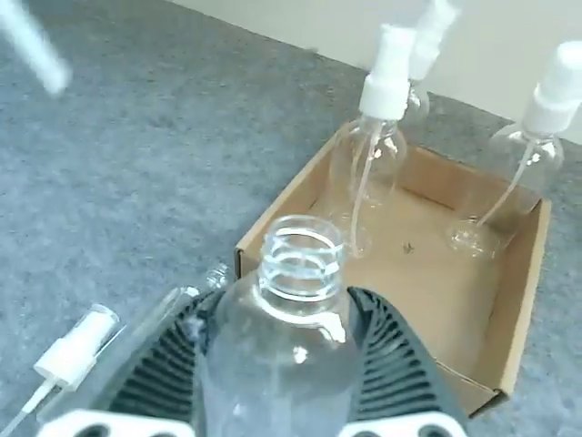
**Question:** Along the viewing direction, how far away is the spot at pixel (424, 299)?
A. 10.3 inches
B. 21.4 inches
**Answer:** A. 10.3 inches

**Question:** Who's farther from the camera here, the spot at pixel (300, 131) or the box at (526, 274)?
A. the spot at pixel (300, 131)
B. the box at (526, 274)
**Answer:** A. the spot at pixel (300, 131)

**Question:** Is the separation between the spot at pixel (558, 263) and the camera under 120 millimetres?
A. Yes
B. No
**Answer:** B. No

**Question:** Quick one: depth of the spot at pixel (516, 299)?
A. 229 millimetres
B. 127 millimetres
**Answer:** A. 229 millimetres

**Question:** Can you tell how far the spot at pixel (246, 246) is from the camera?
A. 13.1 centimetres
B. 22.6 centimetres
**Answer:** B. 22.6 centimetres

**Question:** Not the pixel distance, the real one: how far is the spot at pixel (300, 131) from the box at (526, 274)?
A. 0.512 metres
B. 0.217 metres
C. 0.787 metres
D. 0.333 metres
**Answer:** B. 0.217 metres

